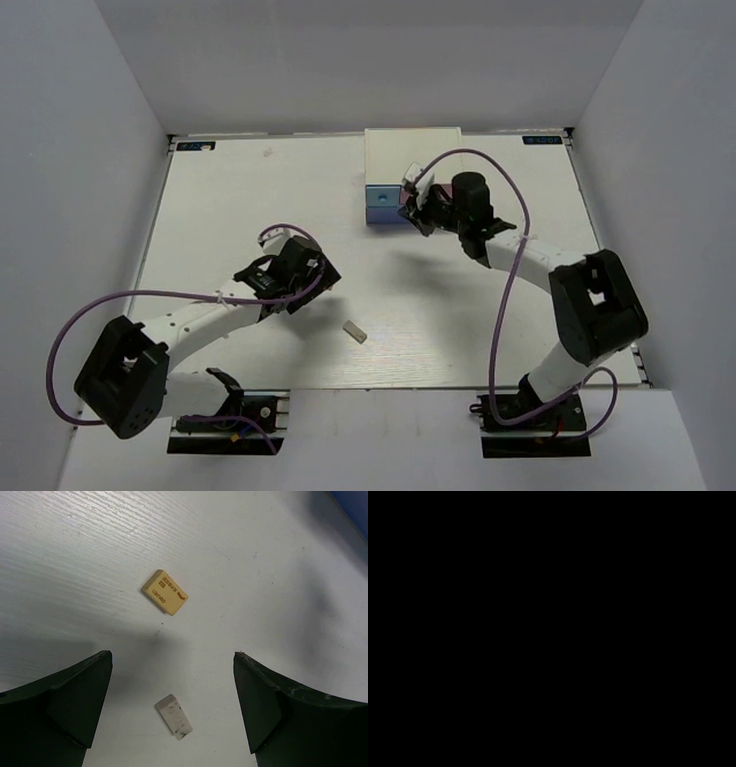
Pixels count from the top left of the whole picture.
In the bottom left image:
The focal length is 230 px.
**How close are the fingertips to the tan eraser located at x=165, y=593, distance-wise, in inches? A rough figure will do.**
2 in

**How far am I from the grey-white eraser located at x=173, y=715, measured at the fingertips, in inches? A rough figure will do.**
4 in

